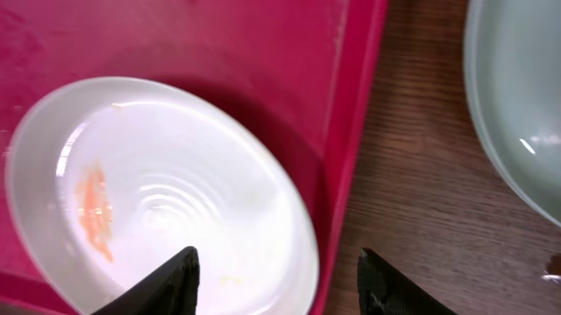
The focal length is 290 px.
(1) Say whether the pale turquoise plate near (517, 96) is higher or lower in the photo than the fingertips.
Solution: Higher.
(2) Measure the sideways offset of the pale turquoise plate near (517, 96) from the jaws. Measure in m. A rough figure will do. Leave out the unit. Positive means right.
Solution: 0.10
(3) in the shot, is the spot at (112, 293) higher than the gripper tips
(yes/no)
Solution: No.
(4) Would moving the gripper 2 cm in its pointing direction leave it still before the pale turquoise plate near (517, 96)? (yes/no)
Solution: Yes.
